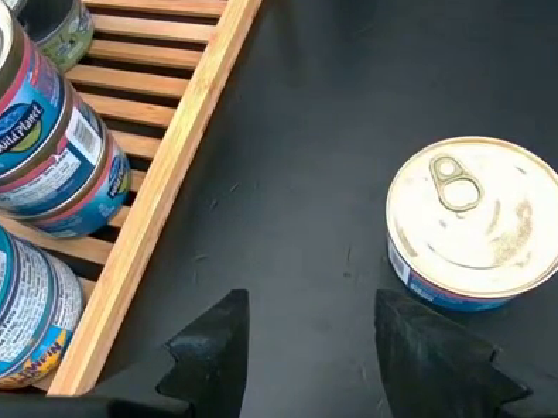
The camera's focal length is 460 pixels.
The distance from the gripper fingertips to the blue-labelled tin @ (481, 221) is what (m)? Answer: Approximately 0.138m.
